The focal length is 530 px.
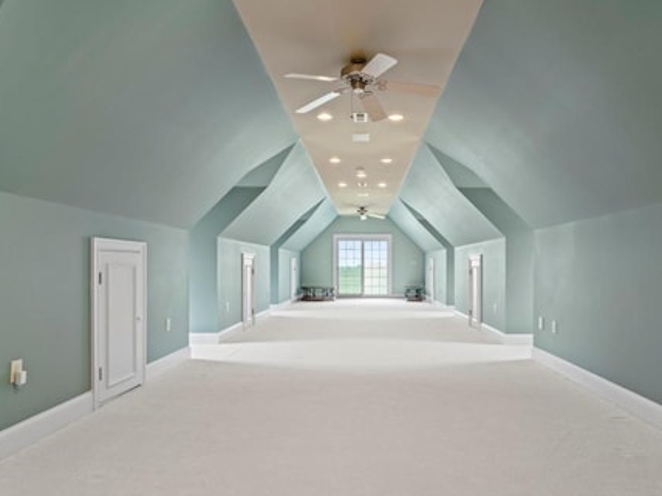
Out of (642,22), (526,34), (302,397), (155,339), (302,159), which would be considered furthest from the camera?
(302,159)

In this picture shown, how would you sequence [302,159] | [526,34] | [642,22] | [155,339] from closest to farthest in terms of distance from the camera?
[642,22], [526,34], [155,339], [302,159]

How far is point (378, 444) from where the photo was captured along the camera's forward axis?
367 centimetres

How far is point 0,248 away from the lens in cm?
367

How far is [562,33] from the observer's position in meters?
3.30

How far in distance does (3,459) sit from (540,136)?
4.87 metres

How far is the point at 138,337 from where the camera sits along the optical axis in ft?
18.8

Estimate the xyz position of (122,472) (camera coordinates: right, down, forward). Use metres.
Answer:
(-1.27, 1.38, 3.27)

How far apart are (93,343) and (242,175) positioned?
3119mm

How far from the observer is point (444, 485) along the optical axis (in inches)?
115

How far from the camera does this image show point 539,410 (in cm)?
451

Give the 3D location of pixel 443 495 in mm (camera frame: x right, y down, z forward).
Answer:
(617, 1359, 2801)

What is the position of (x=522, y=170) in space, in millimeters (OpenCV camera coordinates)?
(2122, -854, 5727)

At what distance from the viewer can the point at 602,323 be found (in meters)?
5.12

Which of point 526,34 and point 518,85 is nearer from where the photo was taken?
point 526,34

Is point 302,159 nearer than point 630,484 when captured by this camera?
No

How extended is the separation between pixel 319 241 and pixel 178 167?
15.0 m

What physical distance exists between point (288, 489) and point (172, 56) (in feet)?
9.94

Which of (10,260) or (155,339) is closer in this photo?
(10,260)

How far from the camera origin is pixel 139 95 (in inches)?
158

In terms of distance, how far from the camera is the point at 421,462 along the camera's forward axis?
3.29 m

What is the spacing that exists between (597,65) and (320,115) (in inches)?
131

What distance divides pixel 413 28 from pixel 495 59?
0.70 meters
